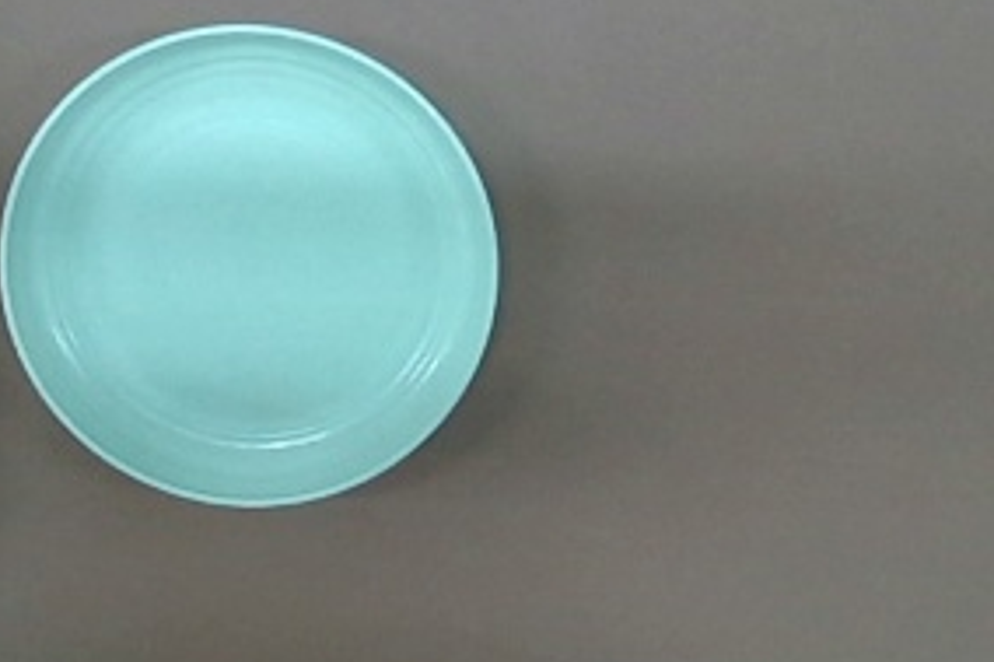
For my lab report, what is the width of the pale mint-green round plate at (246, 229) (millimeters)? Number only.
199
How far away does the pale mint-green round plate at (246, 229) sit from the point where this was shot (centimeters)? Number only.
55.9
